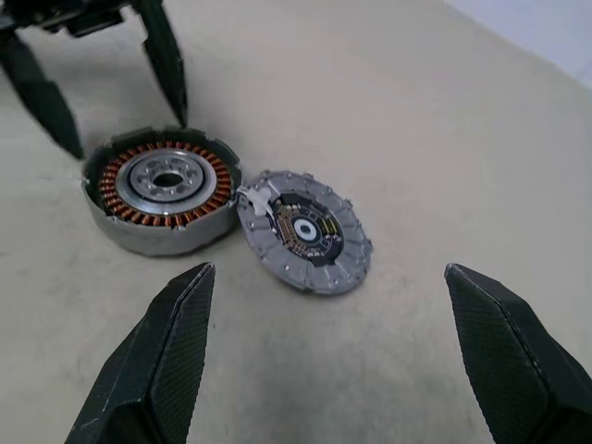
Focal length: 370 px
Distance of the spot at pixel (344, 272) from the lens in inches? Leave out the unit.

7.8

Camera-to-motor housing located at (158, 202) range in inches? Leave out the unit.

7.5

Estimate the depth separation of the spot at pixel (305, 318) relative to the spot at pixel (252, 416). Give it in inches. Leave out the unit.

1.4

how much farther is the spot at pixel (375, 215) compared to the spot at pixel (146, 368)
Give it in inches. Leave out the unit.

7.0

